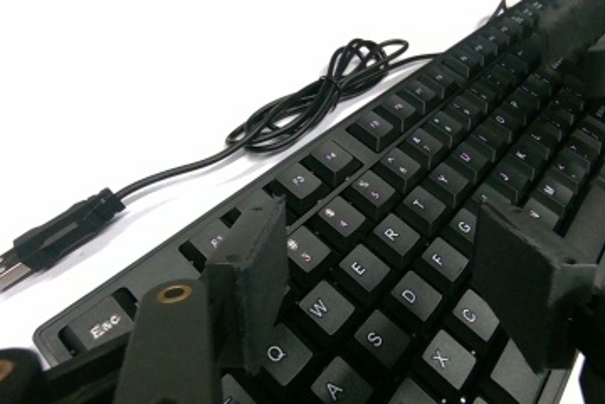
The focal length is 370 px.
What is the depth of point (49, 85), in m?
0.182
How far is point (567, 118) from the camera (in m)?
0.195
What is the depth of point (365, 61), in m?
0.220
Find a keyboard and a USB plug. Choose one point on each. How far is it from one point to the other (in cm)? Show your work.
Keyboard: at (486, 130), depth: about 17.8 cm
USB plug: at (46, 243), depth: about 12.3 cm
Difference across the image: about 17.7 cm
Depth difference = 17.8 - 12.3 = 5.5 cm
Total distance = sqrt(difference across the image^2 + depth difference^2) = sqrt(17.7^2 + 5.5^2) = 18.5 cm
